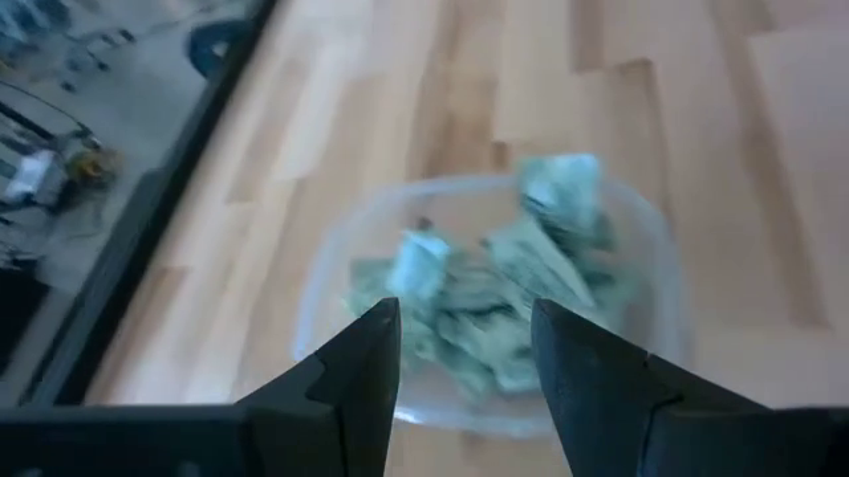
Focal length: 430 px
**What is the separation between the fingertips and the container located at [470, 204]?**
13.4 centimetres

